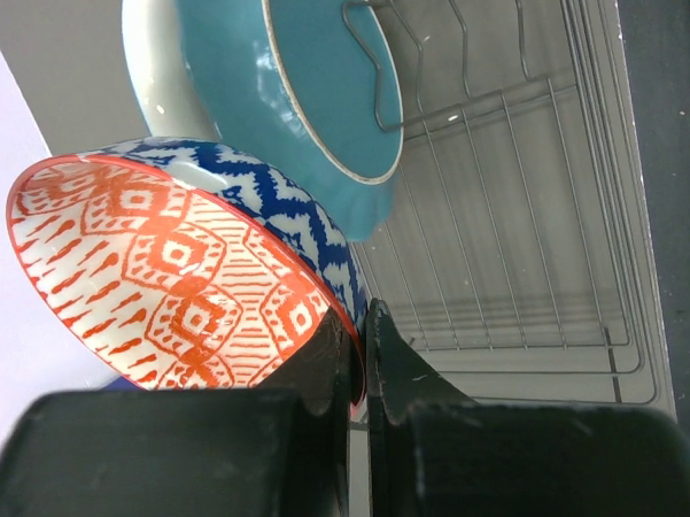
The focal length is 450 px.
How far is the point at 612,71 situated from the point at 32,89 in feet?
2.265

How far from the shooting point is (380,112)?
299 mm

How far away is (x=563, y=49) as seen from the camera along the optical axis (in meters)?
0.290

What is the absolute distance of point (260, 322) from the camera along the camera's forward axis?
0.610ft

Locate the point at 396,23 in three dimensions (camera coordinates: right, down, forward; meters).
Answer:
(0.039, -0.179, 0.338)

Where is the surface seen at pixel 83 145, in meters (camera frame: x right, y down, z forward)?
(-0.352, -0.152, 0.606)

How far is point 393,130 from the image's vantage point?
0.988 feet

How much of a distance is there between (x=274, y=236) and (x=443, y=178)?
0.290 meters

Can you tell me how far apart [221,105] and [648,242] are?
0.980 feet

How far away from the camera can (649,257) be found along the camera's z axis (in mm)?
314

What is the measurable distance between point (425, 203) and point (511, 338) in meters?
0.142

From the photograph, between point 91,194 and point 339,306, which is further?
point 91,194

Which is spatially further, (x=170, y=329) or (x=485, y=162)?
(x=485, y=162)

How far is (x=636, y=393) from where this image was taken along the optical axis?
357 millimetres

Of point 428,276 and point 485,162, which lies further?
point 428,276

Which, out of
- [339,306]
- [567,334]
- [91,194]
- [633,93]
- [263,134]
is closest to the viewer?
[339,306]

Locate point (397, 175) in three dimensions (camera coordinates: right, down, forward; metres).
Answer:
(0.046, -0.072, 0.387)

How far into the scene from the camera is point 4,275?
591 mm

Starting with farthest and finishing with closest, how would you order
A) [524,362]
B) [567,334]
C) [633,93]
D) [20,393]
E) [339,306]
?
[20,393]
[524,362]
[567,334]
[633,93]
[339,306]

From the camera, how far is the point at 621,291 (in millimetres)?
331

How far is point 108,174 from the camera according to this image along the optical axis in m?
0.135

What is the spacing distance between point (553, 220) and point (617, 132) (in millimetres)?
74

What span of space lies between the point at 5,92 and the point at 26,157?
0.089m
